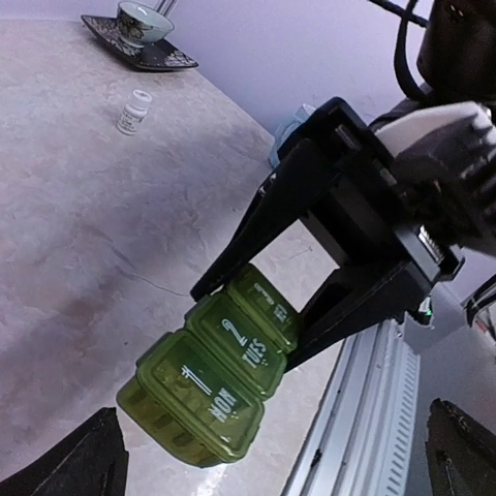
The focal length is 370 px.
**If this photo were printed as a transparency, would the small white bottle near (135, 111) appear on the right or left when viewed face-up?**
left

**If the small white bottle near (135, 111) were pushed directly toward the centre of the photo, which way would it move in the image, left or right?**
right

